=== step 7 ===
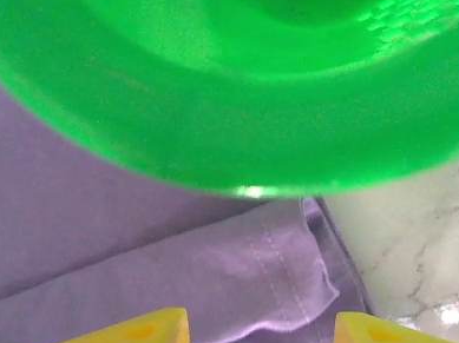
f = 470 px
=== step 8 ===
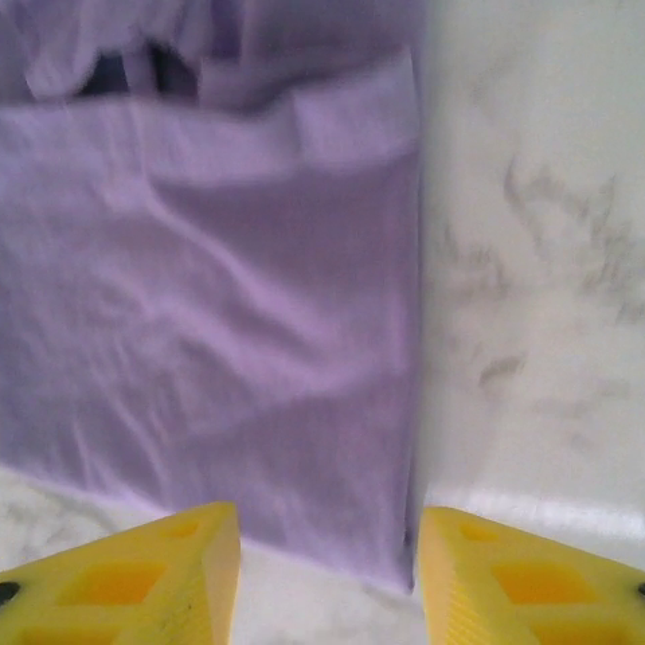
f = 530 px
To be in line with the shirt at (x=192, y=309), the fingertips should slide 5.3 cm left.
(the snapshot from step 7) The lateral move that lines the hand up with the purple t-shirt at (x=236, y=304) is 1.1 cm left.
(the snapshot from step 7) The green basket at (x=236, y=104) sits 8.1 cm from the camera.
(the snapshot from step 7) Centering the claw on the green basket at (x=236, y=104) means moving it 0.5 cm left and 4.6 cm up.
